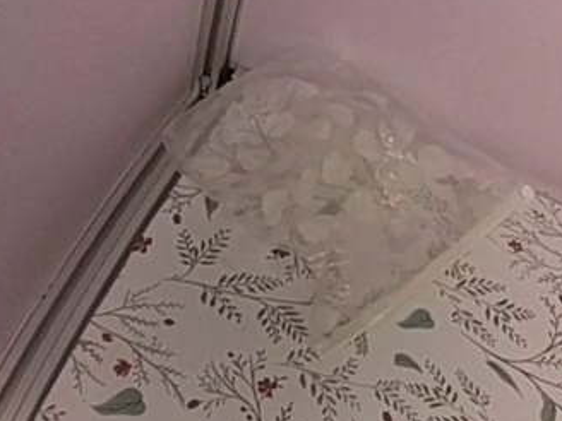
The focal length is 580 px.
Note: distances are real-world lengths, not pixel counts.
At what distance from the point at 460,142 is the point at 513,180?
0.066 metres

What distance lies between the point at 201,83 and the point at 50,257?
26.5 centimetres

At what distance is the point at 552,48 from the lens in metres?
0.482

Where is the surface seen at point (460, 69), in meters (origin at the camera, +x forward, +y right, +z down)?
(0.533, 0.169, -0.138)

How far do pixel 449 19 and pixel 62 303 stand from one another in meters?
0.404

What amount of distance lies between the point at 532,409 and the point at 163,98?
16.26 inches

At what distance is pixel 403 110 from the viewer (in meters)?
0.544

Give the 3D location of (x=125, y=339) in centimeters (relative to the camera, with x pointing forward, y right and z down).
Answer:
(38.0, -10.6, 8.5)

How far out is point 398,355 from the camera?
1.353 feet

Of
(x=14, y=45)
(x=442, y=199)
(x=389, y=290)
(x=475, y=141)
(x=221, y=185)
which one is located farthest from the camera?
(x=475, y=141)

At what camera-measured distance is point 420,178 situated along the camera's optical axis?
0.503 m

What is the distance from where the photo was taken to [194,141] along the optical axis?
469 mm

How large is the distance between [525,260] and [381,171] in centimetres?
15.8

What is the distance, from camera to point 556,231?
533mm

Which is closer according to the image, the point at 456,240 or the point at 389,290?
the point at 389,290

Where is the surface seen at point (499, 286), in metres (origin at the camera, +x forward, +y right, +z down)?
(0.475, 0.187, 0.065)

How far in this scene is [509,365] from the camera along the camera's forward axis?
424 millimetres

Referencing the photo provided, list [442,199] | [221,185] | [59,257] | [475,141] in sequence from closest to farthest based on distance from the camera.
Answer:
[59,257] → [221,185] → [442,199] → [475,141]

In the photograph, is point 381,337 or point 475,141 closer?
point 381,337

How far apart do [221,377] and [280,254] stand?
0.370ft

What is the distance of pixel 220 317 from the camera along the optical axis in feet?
1.329

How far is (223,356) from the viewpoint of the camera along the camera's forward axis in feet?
1.265

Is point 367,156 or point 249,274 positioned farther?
point 367,156
